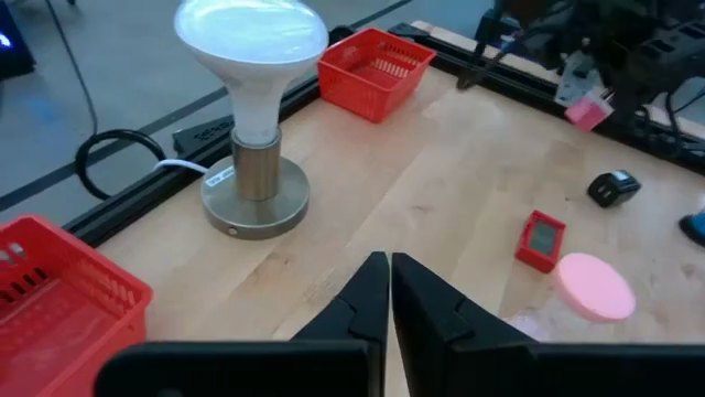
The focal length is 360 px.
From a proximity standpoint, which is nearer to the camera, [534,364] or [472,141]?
[534,364]

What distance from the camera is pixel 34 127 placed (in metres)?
1.569

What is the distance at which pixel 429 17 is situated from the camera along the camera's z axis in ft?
10.716

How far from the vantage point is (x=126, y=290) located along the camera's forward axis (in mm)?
214

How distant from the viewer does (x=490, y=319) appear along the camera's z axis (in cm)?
6.6

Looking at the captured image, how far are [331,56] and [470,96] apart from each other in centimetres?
22.5

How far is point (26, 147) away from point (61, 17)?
52.51 inches

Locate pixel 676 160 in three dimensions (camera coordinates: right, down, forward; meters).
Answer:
(0.453, -0.059, 0.498)

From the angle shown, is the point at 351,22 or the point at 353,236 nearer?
the point at 353,236

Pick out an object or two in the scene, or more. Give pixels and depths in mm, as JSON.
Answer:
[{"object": "small red block", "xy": [541, 239], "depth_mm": 345}, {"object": "pink disc", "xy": [595, 285], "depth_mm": 208}]

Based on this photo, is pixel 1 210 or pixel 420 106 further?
pixel 1 210

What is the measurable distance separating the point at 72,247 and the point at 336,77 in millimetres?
321

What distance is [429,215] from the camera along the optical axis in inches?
14.23

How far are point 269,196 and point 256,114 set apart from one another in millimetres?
86

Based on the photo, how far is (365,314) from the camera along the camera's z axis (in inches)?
2.65

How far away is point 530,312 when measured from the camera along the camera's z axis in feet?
0.818

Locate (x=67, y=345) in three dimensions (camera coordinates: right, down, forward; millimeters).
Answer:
(-188, 93, 230)

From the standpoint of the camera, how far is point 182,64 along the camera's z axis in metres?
2.102
